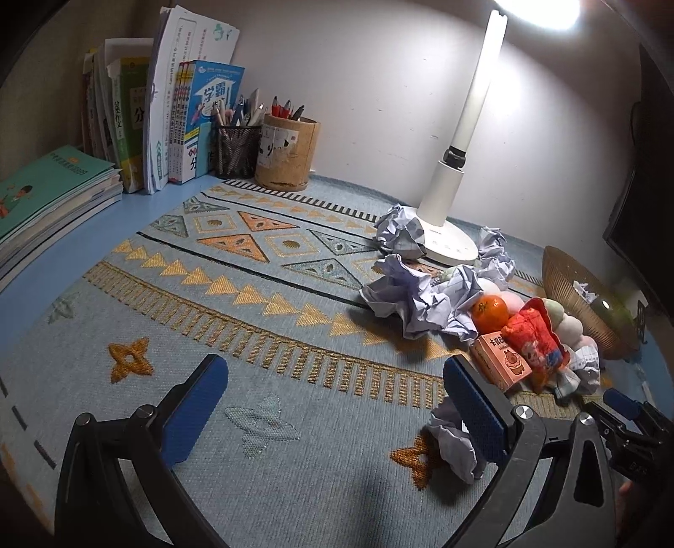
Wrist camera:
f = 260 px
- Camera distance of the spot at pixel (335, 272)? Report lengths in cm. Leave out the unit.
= 25.9
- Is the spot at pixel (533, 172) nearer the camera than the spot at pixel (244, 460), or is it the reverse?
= spot at pixel (244, 460)
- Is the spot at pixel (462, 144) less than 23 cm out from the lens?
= no
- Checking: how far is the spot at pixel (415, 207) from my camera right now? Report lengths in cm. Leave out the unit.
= 45.7
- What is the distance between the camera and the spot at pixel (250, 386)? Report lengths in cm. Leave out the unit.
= 14.5
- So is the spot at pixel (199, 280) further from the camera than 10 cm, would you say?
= yes
